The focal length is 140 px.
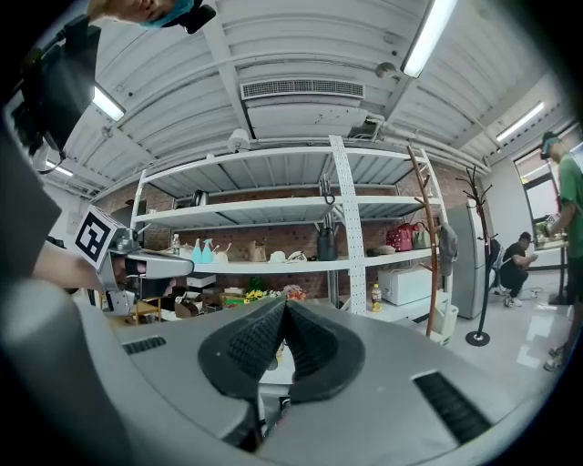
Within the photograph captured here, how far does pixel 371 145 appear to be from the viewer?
1.55 m

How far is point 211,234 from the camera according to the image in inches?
60.45

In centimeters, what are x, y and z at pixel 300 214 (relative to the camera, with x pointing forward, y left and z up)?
(115.3, -9.7, 16.1)

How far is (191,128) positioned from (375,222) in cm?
282.2

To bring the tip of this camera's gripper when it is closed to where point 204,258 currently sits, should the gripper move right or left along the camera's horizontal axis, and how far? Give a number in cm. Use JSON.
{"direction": "left", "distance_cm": 62.9}

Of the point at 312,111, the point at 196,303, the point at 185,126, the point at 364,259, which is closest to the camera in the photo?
the point at 364,259

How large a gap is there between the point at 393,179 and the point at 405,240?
2.832 ft

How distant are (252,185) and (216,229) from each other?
682 millimetres

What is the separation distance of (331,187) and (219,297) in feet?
5.42

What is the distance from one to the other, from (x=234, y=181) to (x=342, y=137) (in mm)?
1466

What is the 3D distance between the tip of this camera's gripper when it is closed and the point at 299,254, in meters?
0.85

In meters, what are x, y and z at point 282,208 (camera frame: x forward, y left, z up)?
(0.959, 0.041, 0.173)

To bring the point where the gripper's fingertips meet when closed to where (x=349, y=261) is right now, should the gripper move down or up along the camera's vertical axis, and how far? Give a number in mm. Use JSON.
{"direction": "down", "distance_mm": 122}

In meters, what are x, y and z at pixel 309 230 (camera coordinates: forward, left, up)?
(1.498, -0.226, 0.029)

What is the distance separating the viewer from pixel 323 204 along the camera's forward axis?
33.85 inches

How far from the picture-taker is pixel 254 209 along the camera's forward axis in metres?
0.98

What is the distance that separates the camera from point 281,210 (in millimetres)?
1017

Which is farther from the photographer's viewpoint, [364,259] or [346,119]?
[346,119]

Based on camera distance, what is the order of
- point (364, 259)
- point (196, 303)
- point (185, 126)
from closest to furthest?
point (364, 259)
point (196, 303)
point (185, 126)

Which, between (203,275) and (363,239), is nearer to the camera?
(203,275)

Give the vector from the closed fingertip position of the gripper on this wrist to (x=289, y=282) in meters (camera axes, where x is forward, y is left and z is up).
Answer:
(1.327, -0.013, -0.478)

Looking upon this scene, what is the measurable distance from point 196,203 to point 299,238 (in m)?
1.05

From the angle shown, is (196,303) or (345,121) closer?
(196,303)

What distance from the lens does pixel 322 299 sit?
1280 mm

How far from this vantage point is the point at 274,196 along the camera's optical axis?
5.093ft

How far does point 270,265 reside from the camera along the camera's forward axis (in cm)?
81.5

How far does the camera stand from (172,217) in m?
0.98
